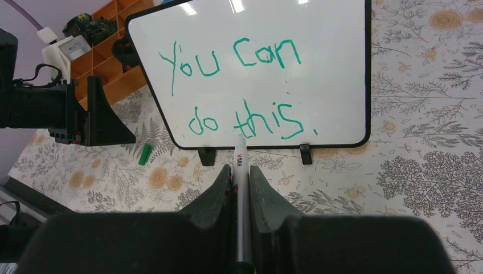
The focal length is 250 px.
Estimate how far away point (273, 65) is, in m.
0.290
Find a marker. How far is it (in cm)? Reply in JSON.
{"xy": [240, 156], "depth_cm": 16.0}
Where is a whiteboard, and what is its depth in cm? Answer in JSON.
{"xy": [336, 68], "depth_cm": 26.8}
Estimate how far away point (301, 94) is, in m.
0.297
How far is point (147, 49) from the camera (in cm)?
33.6
